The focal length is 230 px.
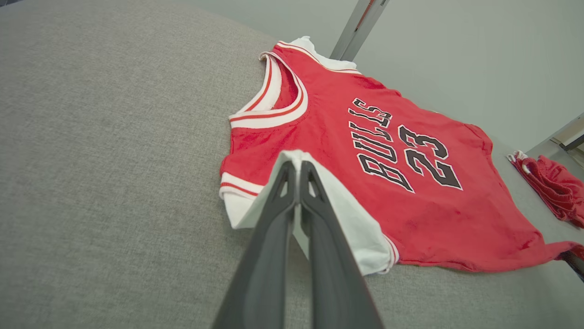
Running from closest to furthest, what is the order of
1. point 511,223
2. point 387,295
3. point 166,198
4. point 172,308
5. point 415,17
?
point 172,308 < point 166,198 < point 387,295 < point 511,223 < point 415,17

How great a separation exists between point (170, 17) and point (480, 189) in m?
0.489

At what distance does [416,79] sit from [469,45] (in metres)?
0.176

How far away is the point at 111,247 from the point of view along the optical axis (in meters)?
0.132

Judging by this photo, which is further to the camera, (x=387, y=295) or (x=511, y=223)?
(x=511, y=223)

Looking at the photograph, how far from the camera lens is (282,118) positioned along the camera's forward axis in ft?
0.758

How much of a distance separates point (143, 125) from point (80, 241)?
0.093m

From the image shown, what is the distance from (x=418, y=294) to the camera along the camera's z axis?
0.631ft

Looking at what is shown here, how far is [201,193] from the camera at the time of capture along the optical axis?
0.167 meters

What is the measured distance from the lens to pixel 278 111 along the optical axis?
23.3 cm

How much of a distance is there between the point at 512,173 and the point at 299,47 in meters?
0.475

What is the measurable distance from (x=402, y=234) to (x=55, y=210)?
0.262 meters

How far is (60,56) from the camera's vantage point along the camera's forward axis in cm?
19.1

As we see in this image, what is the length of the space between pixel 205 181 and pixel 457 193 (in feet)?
0.950

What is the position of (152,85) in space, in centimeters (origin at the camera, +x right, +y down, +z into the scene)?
(-13.2, -7.5, 20.7)

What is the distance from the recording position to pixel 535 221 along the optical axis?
1.118 ft

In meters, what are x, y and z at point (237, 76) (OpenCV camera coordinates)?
(-0.065, -0.105, 0.264)

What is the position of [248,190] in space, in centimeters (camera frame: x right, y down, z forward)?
(-3.4, 2.0, 17.5)

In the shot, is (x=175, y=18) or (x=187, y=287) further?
(x=175, y=18)

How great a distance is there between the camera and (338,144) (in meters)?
0.245

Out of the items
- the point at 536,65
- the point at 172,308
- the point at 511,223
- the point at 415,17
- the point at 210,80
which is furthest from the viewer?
the point at 536,65

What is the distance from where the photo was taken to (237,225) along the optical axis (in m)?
0.156

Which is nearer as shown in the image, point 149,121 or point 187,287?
point 187,287
